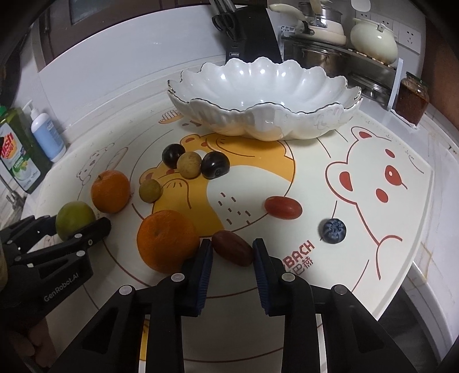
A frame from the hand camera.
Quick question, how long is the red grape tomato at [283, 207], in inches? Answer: 1.2 in
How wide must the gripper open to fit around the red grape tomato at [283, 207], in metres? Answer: 0.018 m
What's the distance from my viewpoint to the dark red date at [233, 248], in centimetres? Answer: 11.4 cm
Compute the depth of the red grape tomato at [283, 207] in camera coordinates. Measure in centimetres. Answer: 13.5 cm
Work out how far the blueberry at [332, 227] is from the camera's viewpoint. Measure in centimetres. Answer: 12.0 cm
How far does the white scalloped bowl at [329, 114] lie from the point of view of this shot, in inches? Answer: 5.1 in
